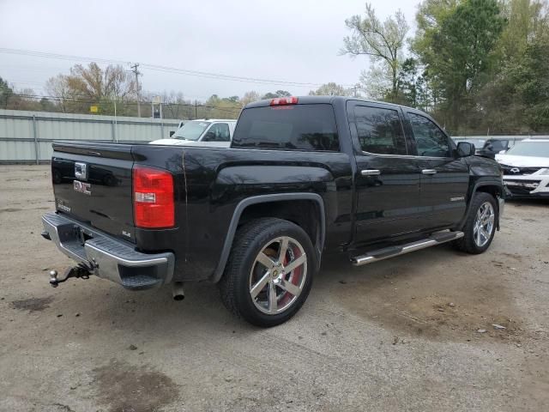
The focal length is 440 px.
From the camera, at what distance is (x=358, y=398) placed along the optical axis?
8.96 feet

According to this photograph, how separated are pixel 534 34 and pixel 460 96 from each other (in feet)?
30.5

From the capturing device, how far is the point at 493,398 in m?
2.74

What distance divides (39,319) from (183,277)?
1517 mm

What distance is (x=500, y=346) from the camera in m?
3.42

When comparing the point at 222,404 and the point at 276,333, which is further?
the point at 276,333

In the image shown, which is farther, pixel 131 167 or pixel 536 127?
pixel 536 127

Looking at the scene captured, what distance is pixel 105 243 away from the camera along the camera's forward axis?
316 centimetres

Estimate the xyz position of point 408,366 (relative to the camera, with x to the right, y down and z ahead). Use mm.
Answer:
(936, 1122, 3102)

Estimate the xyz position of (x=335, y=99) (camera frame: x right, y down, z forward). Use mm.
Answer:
(584, -1010, 4238)

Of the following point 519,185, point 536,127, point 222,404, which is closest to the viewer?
point 222,404

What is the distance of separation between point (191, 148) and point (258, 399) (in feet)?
5.50

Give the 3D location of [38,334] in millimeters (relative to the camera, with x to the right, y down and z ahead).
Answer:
(-1834, 995, 3451)

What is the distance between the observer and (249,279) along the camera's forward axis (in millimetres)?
3330

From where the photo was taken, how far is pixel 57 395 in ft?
8.87

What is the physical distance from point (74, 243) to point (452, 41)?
1669 inches

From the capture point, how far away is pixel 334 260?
5.55 m

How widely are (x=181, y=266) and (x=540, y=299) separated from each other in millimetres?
3602

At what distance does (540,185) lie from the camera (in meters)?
10.1

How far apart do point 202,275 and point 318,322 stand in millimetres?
1192

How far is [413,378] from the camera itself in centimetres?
296

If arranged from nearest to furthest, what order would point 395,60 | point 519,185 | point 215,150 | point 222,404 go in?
point 222,404, point 215,150, point 519,185, point 395,60

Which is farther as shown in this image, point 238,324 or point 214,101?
point 214,101
